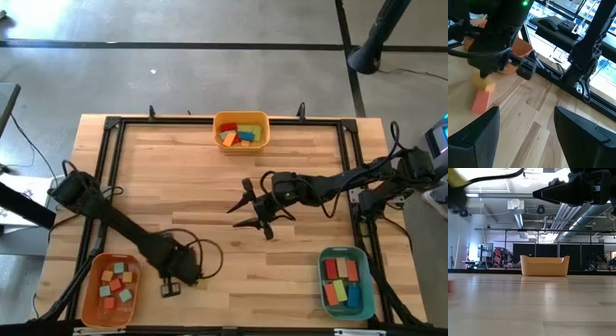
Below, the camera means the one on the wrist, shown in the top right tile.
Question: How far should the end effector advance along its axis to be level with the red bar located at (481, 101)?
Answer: 198 millimeters

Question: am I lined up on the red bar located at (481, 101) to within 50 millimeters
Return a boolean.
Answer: false

